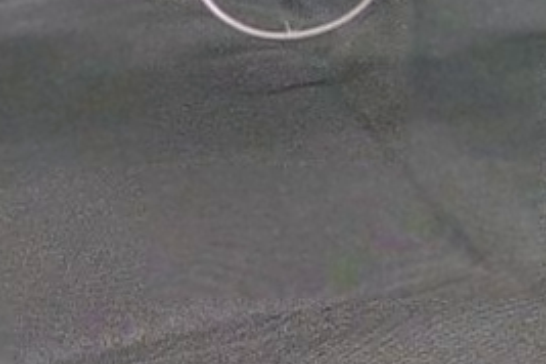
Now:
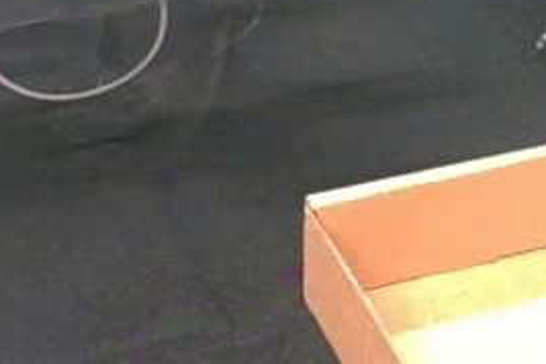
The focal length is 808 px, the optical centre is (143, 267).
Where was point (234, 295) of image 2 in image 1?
[483, 240]
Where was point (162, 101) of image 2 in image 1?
[355, 45]
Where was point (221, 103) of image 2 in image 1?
[419, 49]
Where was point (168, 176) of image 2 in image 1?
[382, 121]
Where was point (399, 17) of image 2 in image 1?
out of view
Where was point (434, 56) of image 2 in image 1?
out of view
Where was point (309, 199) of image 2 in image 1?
out of view
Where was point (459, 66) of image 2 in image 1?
out of view
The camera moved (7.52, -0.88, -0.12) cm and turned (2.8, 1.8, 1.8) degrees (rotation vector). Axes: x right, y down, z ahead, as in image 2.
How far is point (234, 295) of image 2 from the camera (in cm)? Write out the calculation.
In image 1: (483, 240)
Lens distortion: small
Corrected for the turn = (483, 240) rotated by (-2.8, -1.8, -1.8) degrees = (453, 269)
Shift in x = 453 - 234 = 219 px
Pixels from centre = 453 - 143 = 310 px
Depth = (focal length * move right - pixels from centre * move ahead) / shift = (808 * 7.52 - 310 * (-0.12)) / 219 = (6076.16 - (-37.2)) / 219 = 6113.36 / 219 = 27.9 cm
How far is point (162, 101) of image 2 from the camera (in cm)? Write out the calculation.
In image 1: (355, 45)
Lens distortion: small
Corrected for the turn = (355, 45) rotated by (-2.8, -1.8, -1.8) degrees = (319, 82)
Shift in x = 319 - 162 = 157 px
Pixels from centre = 319 - 143 = 176 px
Depth = (focal length * move right - pixels from centre * move ahead) / shift = (808 * 7.52 - 176 * (-0.12)) / 157 = (6076.16 - (-21.12)) / 157 = 6097.28 / 157 = 38.8 cm
